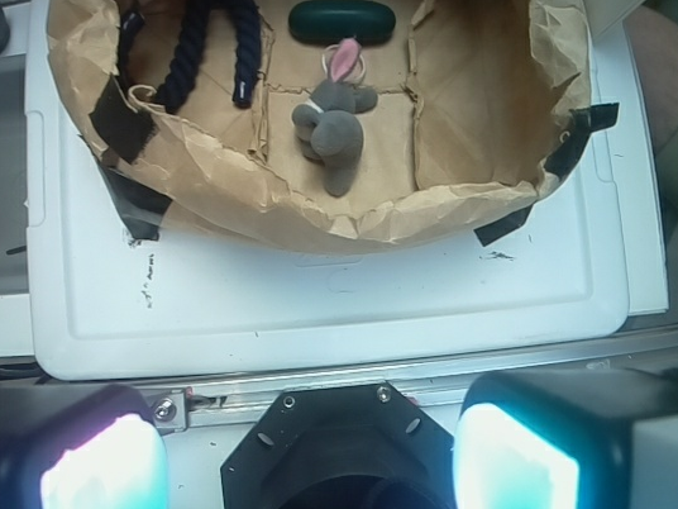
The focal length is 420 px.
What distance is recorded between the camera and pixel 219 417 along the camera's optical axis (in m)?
0.266

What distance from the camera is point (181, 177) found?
0.165 meters

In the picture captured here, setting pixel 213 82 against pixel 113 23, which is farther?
pixel 213 82

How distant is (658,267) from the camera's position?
1.008 feet

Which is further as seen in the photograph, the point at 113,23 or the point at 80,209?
the point at 80,209

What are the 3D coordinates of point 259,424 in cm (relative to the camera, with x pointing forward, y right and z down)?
(25.6, -4.9, 10.7)

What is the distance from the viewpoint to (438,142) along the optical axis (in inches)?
11.40

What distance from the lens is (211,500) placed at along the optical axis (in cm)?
26.5

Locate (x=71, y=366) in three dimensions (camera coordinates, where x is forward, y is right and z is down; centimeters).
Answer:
(26.0, -18.1, 7.6)

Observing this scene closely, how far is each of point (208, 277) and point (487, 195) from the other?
185mm

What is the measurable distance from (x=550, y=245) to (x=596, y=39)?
0.523 feet

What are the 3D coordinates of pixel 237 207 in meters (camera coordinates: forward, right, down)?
(0.163, -0.040, -0.019)

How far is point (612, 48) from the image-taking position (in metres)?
0.317

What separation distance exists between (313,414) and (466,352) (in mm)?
110

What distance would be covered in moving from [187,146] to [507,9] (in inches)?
9.59

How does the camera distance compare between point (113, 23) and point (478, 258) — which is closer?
point (113, 23)

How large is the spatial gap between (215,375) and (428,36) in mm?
273

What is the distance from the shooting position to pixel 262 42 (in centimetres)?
28.7

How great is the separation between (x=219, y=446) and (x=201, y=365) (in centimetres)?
5.6

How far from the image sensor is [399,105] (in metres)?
0.297

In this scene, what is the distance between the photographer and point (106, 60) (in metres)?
0.158
